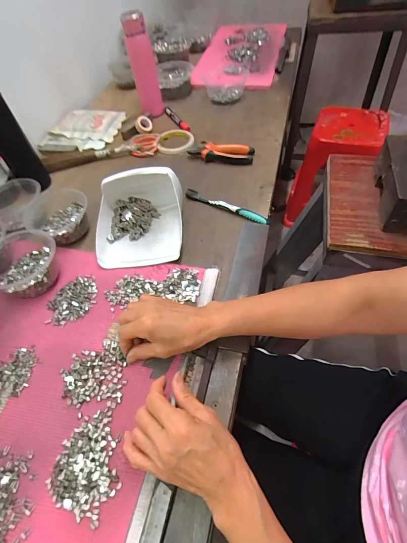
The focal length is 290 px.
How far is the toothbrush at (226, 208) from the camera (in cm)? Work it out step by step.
Opposite edges: (185, 192), (268, 222)
Real size across the view: about 17.3 cm
Size in the image = sqrt((268 - 185)^2 + (222 - 192)^2) = 88 px
Distance from the camera = focal length * real size / size in the image = 290 * 17.3 / 88 = 57.0 cm
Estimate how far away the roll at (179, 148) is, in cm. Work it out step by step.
Opposite edges: (157, 141), (194, 141)
Real size across the view: about 9.1 cm
Size in the image = 194 - 157 = 37 px
Distance from the camera = focal length * real size / size in the image = 290 * 9.1 / 37 = 71.3 cm
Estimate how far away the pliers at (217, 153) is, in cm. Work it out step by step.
Opposite edges: (187, 151), (254, 156)
Real size across the view: about 15.3 cm
Size in the image = sqrt((254 - 187)^2 + (156 - 151)^2) = 67 px
Distance from the camera = focal length * real size / size in the image = 290 * 15.3 / 67 = 66.2 cm
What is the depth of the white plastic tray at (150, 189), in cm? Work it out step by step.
Opposite edges: (138, 168), (138, 266)
Real size across the view: about 17.5 cm
Size in the image = 266 - 168 = 98 px
Distance from the camera = focal length * real size / size in the image = 290 * 17.5 / 98 = 51.8 cm
